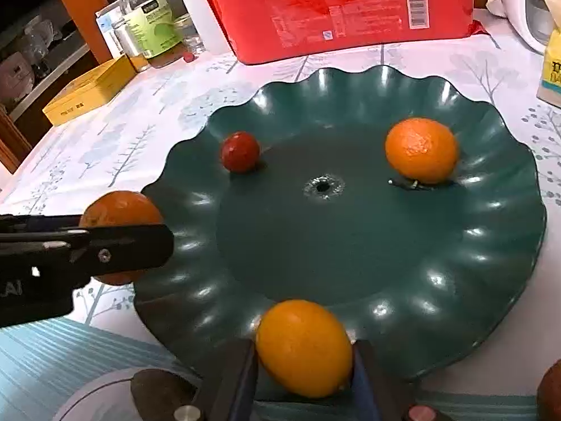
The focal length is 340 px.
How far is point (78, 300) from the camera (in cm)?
21.6
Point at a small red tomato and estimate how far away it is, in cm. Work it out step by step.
Location: (240, 151)
Edges: (220, 153), (261, 153)
Apparent size = 261 - 220 = 41 px
Real size ≈ 2.8 cm
Distance = focal length * real size / apparent size = 340 * 2.8 / 41 = 23.2 cm
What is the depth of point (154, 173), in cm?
27.6
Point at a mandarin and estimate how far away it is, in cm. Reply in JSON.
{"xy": [421, 149], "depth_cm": 16.1}
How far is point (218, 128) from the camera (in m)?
0.247
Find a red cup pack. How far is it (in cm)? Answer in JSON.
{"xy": [330, 2], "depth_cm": 27.2}
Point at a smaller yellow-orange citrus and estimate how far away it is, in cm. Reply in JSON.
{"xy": [304, 346], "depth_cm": 10.3}
